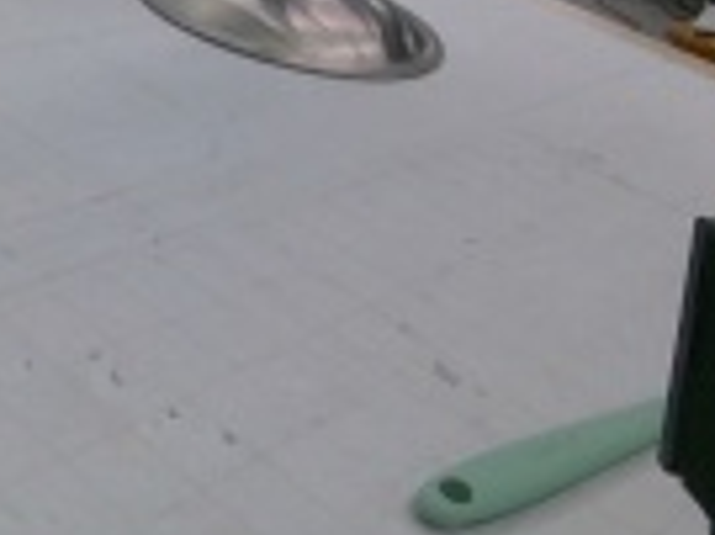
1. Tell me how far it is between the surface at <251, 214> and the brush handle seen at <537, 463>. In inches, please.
4.8 inches
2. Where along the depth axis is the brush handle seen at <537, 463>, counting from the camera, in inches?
11.3 inches
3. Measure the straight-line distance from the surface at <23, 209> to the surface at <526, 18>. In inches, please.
15.4 inches
